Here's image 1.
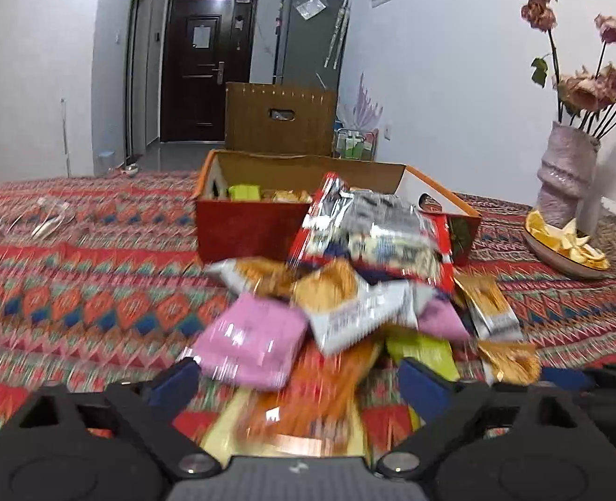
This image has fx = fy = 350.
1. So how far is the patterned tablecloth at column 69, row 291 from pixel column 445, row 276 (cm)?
34.2 centimeters.
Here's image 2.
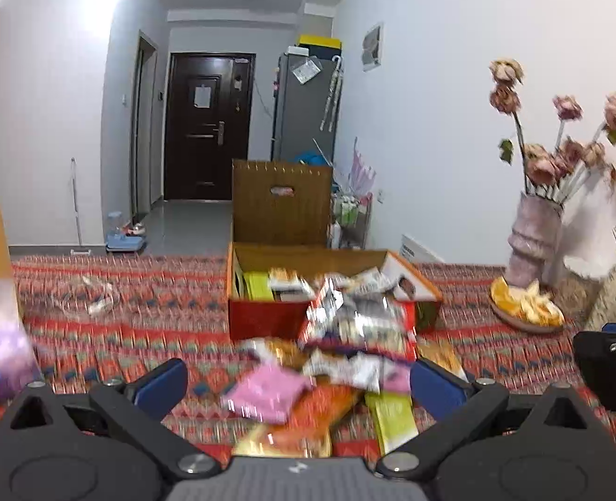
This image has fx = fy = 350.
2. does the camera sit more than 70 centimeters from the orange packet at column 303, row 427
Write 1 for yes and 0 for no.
0
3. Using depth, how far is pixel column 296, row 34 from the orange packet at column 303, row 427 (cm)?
429.3 centimeters.
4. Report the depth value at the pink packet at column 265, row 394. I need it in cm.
33.3 centimeters.
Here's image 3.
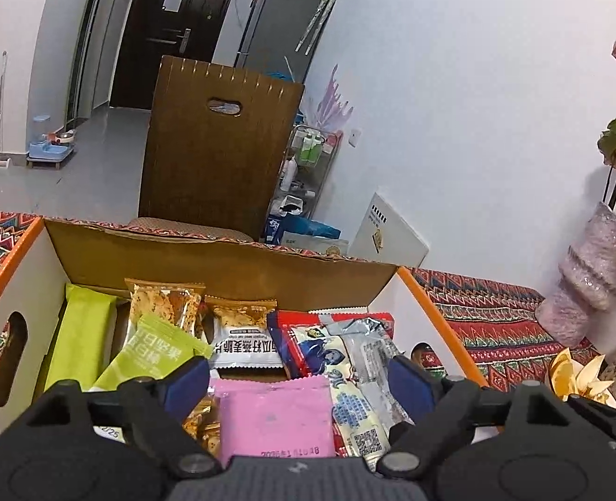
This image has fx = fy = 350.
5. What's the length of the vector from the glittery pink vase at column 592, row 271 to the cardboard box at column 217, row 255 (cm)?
51.5 centimeters.
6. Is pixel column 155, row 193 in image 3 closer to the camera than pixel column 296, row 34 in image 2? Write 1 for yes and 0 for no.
1
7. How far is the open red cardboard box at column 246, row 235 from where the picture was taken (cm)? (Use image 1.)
32.8 centimeters.
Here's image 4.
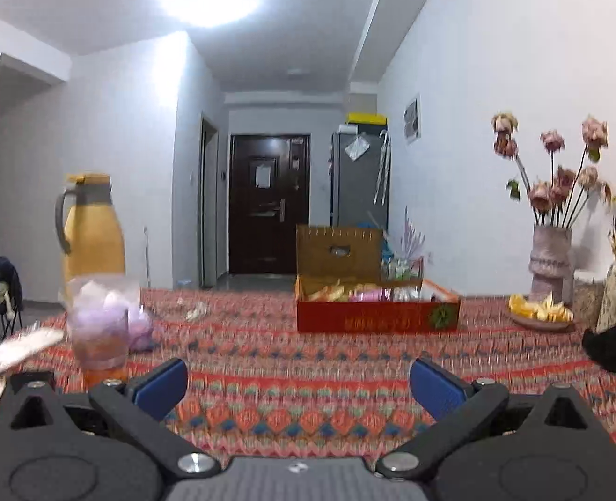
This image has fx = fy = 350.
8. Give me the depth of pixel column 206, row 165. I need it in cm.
397.3 centimeters.
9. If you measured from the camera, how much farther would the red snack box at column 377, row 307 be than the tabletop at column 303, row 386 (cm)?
19.1 centimeters.
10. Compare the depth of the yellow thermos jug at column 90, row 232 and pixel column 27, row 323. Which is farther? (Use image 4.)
Pixel column 27, row 323.
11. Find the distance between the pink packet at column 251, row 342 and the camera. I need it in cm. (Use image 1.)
21.7 centimeters.
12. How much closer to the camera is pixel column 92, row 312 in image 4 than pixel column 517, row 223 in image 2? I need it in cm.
38.0 centimeters.
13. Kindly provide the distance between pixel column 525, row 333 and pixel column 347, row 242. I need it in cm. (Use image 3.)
108.7 centimeters.
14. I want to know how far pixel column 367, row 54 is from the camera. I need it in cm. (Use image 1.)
207.0 centimeters.
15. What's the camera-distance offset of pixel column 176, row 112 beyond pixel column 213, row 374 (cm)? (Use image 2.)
371.2 centimeters.
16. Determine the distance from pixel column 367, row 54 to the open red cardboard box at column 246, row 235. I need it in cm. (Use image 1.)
222.7 centimeters.
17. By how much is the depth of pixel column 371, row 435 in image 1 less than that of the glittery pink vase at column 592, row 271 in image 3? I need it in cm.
21.2 centimeters.
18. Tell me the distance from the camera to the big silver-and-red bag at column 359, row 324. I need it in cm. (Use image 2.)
41.9 centimeters.
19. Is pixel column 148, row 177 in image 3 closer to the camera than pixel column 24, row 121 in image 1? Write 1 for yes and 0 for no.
1
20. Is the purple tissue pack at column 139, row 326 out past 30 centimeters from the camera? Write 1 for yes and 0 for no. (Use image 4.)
1
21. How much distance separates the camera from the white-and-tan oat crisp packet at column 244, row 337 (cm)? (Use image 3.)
23.3 centimeters.
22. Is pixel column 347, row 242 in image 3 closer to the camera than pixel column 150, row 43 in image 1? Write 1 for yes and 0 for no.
1
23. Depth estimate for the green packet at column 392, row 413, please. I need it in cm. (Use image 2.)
32.4 centimeters.
